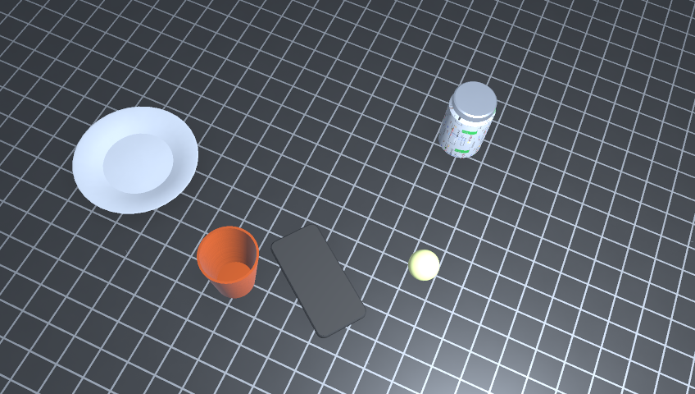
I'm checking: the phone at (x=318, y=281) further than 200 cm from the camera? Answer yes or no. No
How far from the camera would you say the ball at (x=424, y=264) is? 89.3 cm
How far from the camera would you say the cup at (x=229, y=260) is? 91.4 cm
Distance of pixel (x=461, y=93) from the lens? 93.2 cm
